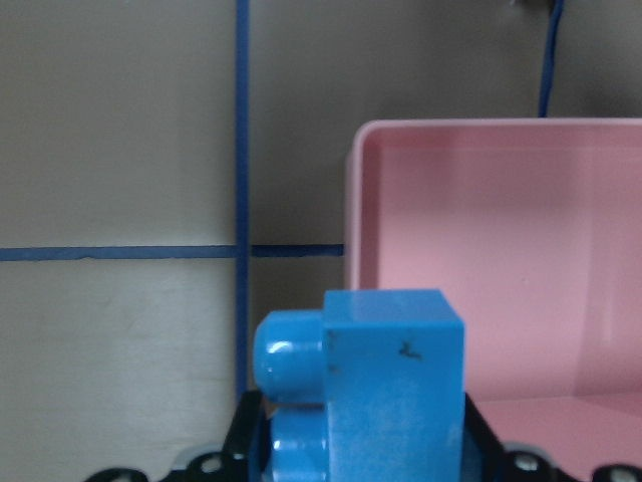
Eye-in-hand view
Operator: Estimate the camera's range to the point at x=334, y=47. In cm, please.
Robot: 36.2 cm.
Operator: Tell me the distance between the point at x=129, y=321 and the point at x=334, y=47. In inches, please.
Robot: 10.7 in.
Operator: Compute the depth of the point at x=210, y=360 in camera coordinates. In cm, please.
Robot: 38.8 cm.
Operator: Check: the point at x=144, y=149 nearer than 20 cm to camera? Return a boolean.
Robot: False
